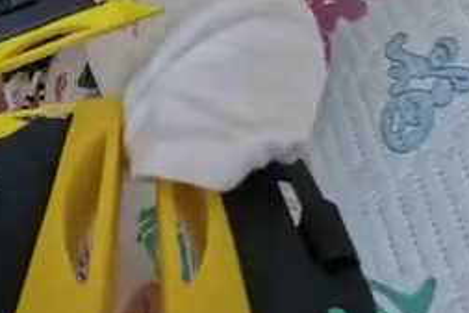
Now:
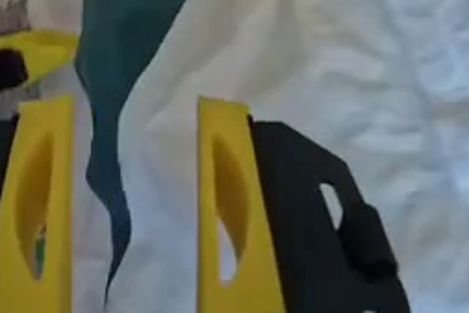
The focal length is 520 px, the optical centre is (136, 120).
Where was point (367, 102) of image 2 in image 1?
[366, 54]
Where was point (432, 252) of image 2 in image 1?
[425, 135]
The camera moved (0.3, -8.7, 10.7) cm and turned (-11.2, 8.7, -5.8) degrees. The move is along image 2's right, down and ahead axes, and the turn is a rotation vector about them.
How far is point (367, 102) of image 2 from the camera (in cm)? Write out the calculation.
Same point in image 1: (366, 54)
Lens distortion: too large to triangulate
Depth ≈ 22.8 cm
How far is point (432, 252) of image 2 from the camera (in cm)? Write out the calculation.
Same point in image 1: (425, 135)
Lens distortion: too large to triangulate
Depth ≈ 19.2 cm
